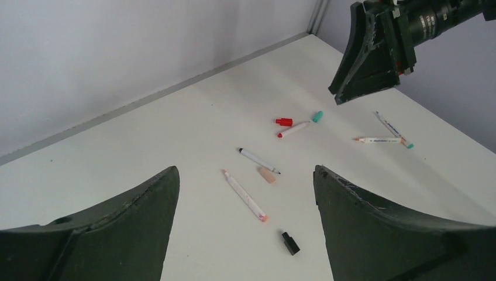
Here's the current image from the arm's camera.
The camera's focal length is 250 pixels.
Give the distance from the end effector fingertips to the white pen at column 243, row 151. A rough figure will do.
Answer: ~0.31 metres.
